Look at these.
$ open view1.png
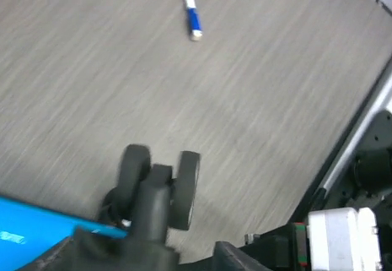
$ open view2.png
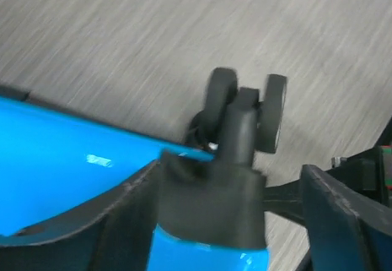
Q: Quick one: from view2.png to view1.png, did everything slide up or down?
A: down
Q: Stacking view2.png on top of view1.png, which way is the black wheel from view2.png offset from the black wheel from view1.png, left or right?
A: right
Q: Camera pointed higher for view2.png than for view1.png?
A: no
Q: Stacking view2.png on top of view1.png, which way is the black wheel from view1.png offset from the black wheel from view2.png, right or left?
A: left
